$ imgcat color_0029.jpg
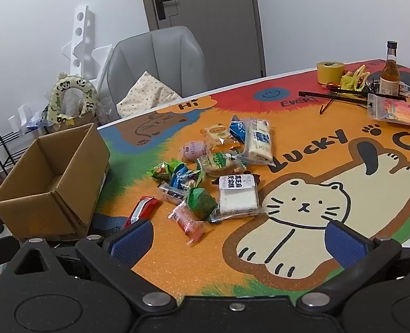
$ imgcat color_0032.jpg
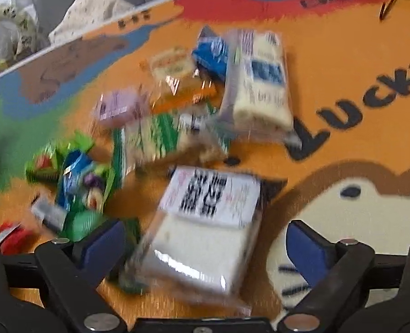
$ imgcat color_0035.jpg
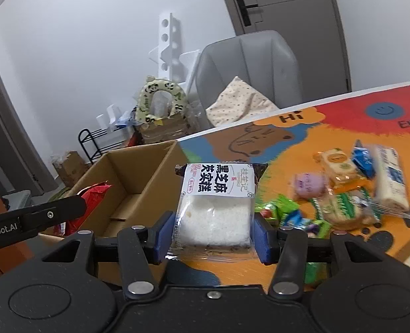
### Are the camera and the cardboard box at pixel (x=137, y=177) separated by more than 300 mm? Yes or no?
Yes

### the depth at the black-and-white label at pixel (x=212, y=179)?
153 mm

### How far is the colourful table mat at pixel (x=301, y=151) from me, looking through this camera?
420 mm

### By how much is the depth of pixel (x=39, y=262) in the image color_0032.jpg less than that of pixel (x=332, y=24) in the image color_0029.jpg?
1024 mm

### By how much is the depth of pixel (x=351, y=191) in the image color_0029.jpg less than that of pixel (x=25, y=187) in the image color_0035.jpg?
2222 mm

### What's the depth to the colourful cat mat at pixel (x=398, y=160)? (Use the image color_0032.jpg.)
191 mm

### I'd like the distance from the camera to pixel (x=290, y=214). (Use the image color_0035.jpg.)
273 mm

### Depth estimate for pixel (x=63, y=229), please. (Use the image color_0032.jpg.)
192 mm

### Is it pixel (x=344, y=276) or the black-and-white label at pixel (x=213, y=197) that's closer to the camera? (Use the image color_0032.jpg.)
Pixel (x=344, y=276)

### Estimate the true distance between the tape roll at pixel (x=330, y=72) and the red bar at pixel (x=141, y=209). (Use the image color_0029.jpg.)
584 mm

